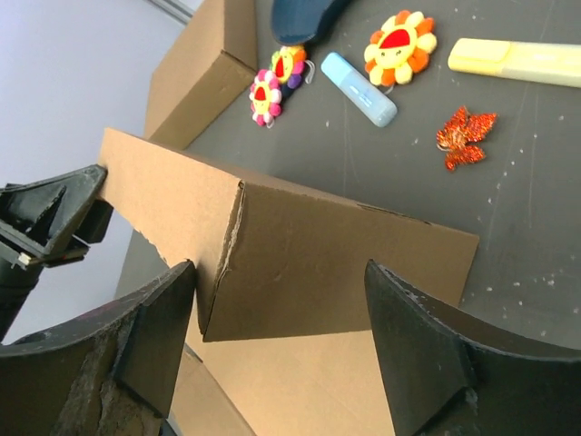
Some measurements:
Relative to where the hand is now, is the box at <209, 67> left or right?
left
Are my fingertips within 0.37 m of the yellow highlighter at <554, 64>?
yes
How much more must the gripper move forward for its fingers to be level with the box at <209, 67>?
405 mm
